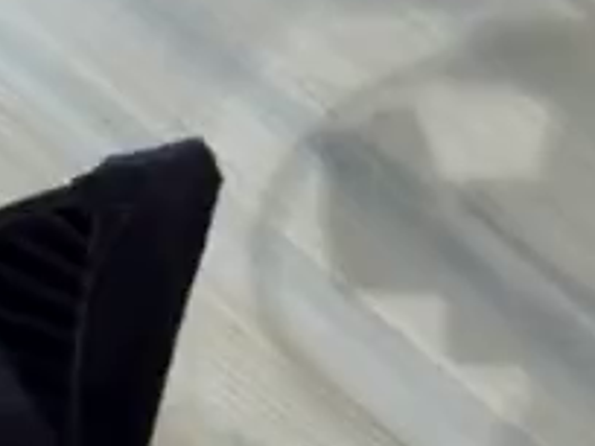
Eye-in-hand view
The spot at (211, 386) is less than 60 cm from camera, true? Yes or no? yes
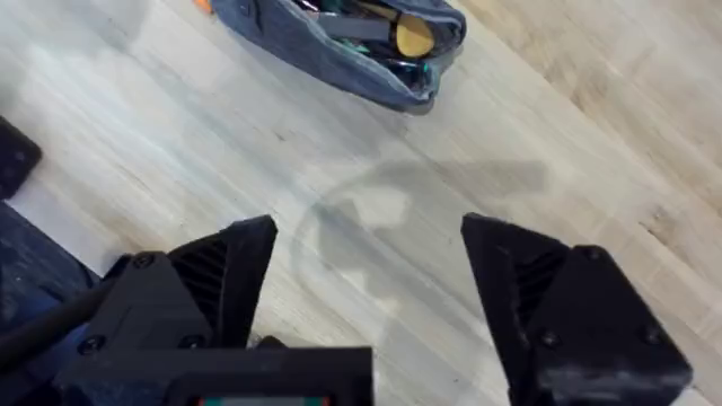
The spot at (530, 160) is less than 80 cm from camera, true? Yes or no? yes
